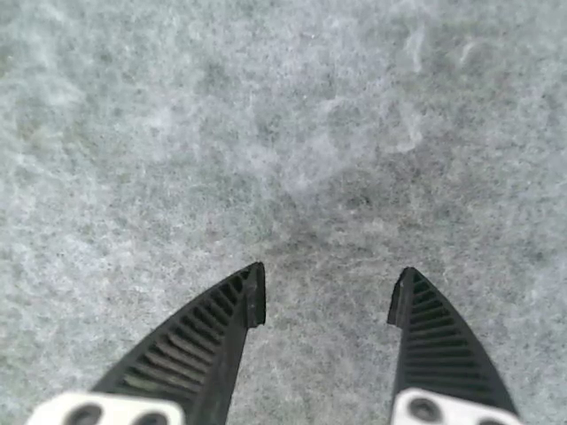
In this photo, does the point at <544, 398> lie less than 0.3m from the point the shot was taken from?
Yes.
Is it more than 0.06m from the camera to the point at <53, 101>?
Yes.
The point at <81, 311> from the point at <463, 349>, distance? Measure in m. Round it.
0.12m.
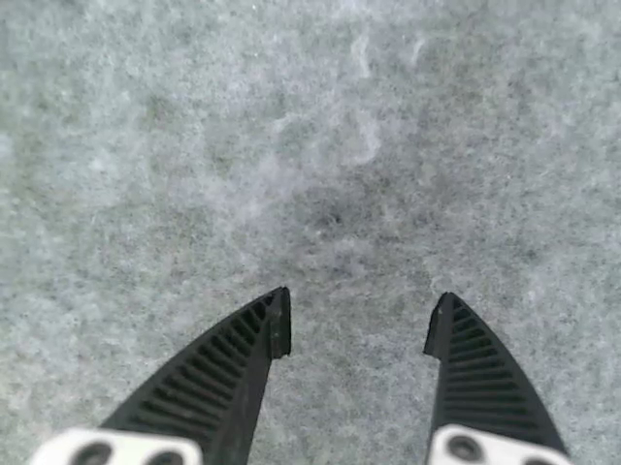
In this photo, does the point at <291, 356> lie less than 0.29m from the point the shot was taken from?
Yes.
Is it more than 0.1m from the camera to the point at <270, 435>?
Yes.
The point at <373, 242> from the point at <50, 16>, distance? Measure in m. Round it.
0.12m.
